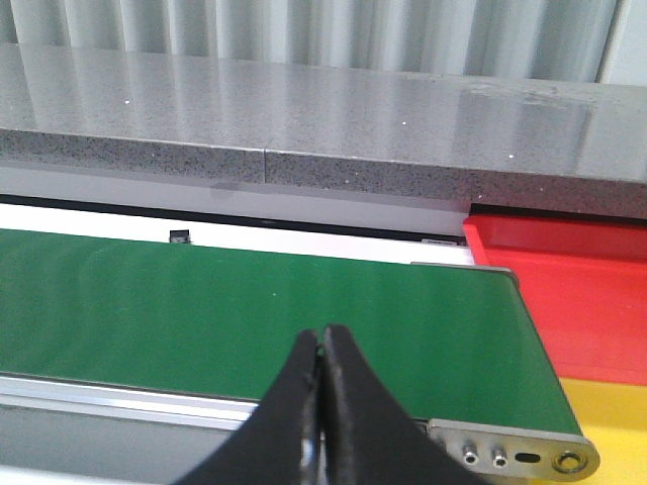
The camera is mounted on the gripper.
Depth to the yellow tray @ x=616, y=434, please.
12.7 inches

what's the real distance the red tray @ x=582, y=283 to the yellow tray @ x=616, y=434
7.6 inches

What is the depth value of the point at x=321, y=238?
21.9 inches

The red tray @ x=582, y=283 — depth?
19.2 inches

